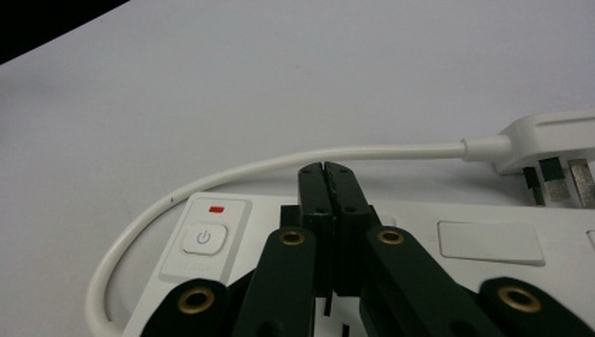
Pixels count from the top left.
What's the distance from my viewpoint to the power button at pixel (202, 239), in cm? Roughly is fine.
12 cm.
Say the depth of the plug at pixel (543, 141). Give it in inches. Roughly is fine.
5 in.
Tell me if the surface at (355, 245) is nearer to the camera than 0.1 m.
Yes.
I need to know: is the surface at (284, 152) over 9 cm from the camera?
Yes.
